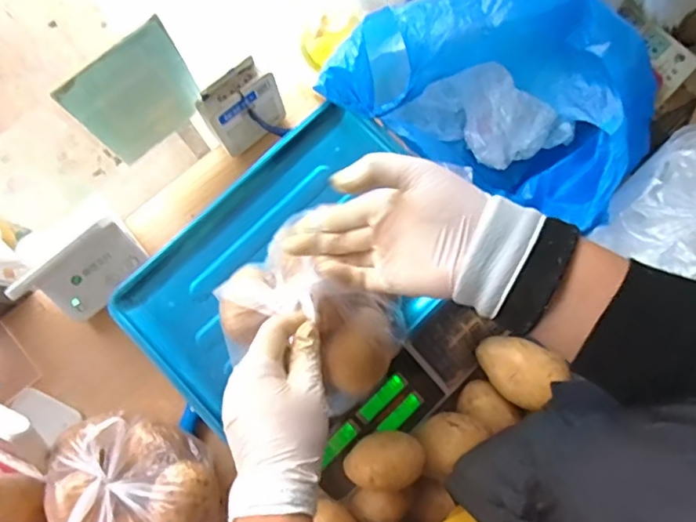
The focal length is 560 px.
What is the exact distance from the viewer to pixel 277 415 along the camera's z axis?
1.204 ft

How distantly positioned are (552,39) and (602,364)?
1.191 feet

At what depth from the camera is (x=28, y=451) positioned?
23.36 inches

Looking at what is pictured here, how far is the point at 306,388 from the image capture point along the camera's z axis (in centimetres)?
38.7

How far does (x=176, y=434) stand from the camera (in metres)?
0.587

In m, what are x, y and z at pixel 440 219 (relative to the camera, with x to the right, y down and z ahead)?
(0.059, -0.027, 0.352)

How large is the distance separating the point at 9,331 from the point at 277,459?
0.493 metres

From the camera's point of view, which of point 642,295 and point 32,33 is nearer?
point 642,295

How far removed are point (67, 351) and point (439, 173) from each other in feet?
1.830

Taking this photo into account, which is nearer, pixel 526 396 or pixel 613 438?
pixel 613 438

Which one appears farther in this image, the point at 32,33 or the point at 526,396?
the point at 32,33

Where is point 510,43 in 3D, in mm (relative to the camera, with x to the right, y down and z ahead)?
(162, -216, 552)

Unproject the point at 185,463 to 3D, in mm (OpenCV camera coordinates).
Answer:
(-165, 206, 563)

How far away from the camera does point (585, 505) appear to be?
26.8cm

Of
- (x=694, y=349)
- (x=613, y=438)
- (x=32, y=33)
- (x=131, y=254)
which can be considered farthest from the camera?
(x=32, y=33)

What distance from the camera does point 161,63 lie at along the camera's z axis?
21.92 inches

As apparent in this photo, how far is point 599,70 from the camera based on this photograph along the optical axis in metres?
0.555

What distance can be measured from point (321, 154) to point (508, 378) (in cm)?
31.0

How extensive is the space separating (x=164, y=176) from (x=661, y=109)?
1.178 m

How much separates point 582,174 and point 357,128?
23.9cm

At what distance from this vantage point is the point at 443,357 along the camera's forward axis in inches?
24.28

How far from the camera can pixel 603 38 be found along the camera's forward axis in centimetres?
53.7

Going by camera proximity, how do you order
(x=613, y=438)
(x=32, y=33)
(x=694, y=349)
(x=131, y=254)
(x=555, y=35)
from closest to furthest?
(x=613, y=438) < (x=694, y=349) < (x=555, y=35) < (x=131, y=254) < (x=32, y=33)
